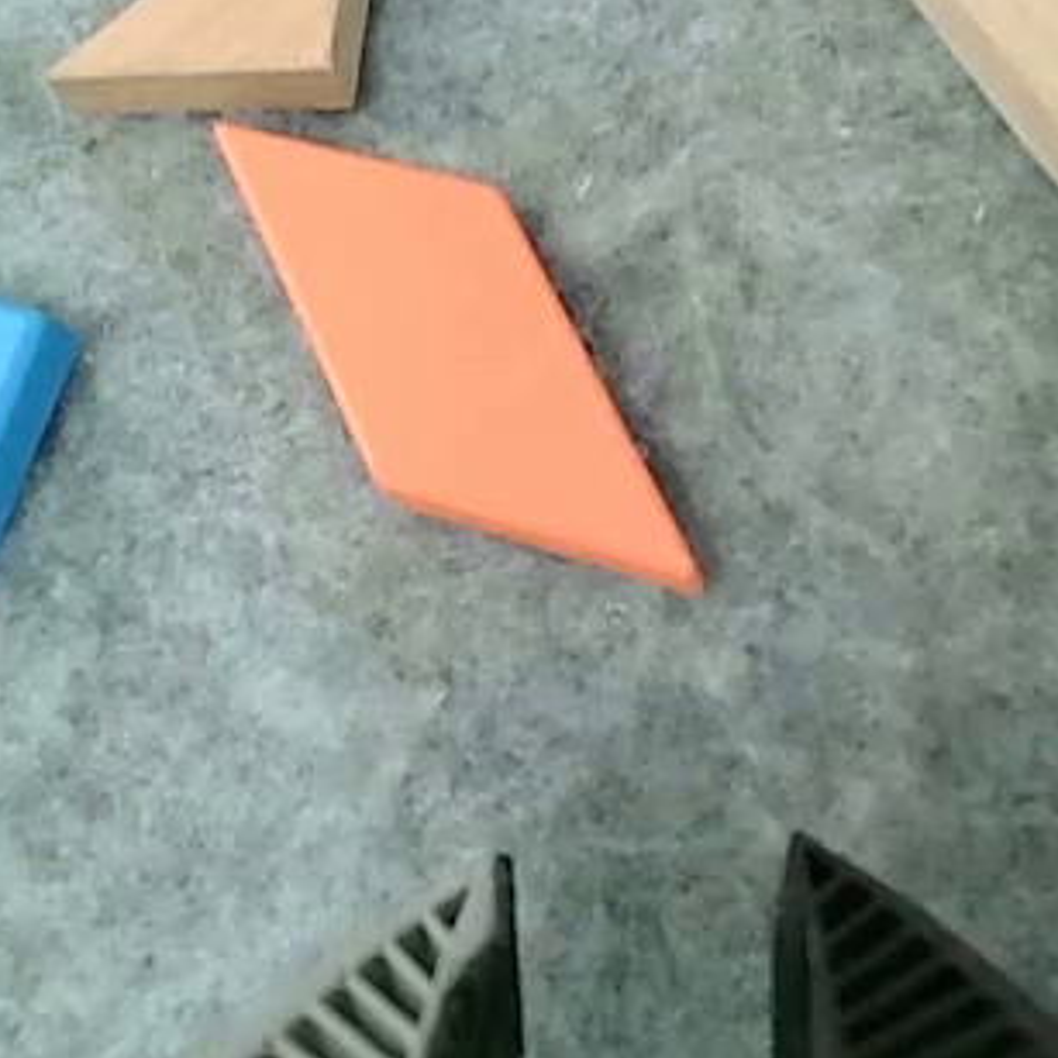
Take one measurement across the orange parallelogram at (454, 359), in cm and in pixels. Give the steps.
Physical span ≈ 2.7 cm
Endpoints: (346, 417), (562, 302)
Span in pixels = √((562 - 346)² + (417 - 302)²) = 245 px
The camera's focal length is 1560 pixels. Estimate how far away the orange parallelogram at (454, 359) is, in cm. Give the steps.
Distance from the camera = focal length · physical span / span in pixels = 1560 · 2.7 / 245 = 17.2 cm
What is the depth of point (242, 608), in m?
0.172
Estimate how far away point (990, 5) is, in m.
0.165
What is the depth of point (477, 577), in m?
0.171
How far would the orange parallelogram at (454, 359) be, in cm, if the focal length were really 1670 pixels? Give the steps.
Distance from the camera = focal length · physical span / span in pixels = 1670 · 2.7 / 245 = 18.4 cm
